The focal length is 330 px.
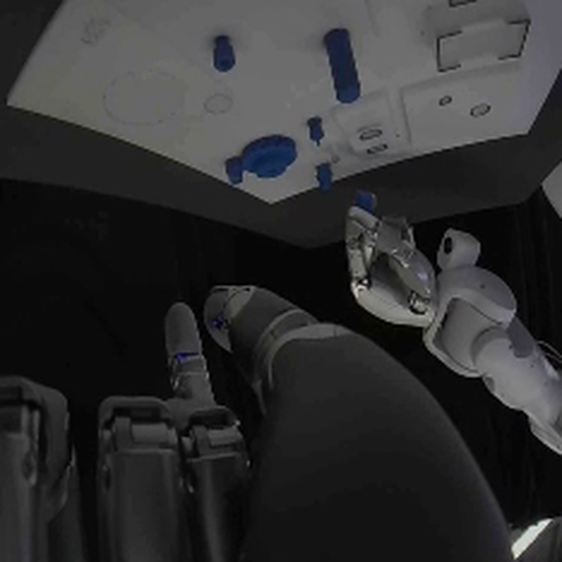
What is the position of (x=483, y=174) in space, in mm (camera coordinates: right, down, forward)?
(421, -195, 609)

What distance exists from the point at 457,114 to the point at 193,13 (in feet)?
1.067

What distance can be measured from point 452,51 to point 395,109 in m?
0.124

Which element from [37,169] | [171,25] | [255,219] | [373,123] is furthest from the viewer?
[255,219]

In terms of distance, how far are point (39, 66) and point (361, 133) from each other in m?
0.340

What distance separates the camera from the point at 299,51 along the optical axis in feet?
0.752

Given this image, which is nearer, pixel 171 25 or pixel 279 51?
pixel 171 25

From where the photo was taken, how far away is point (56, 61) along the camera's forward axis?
178 mm

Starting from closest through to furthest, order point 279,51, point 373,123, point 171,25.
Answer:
1. point 171,25
2. point 279,51
3. point 373,123

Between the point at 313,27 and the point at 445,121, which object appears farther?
the point at 445,121

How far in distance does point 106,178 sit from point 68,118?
121 millimetres

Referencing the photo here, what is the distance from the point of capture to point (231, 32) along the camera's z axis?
0.196 meters

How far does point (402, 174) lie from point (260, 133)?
323mm

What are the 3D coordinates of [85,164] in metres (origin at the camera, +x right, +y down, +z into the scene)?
(-0.205, -0.109, 0.308)

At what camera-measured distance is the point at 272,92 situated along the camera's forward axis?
0.287 meters

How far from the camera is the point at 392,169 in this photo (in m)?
0.543

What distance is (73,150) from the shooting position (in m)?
0.280

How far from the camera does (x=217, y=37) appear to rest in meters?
0.195

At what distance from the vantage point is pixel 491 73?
0.277m

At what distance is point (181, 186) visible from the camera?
44.2 centimetres

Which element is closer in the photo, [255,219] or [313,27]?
[313,27]

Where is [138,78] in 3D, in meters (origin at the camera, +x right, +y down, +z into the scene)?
(-0.106, -0.130, 0.225)

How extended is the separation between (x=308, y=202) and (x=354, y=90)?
1.450ft
